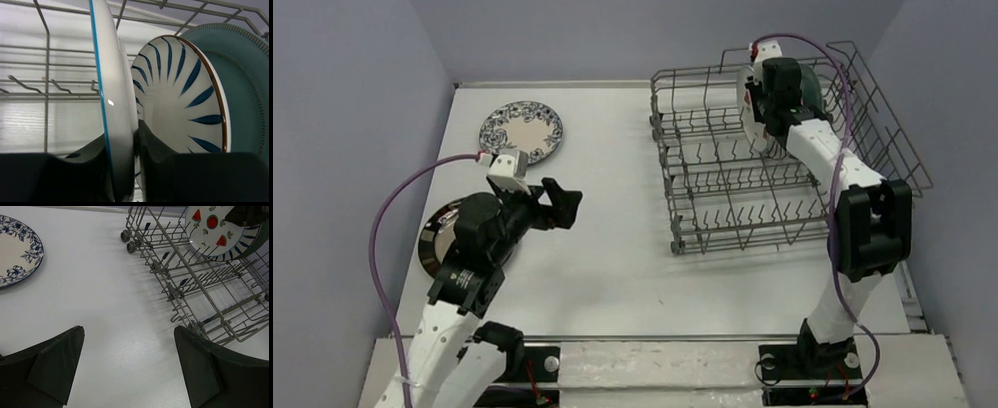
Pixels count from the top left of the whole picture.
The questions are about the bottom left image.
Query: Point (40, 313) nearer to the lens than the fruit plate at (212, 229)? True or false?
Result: true
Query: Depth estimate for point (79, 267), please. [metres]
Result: 0.431
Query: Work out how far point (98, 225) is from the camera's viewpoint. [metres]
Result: 0.526
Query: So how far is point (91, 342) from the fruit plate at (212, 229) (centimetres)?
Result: 49.1
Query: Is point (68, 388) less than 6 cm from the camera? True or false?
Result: false
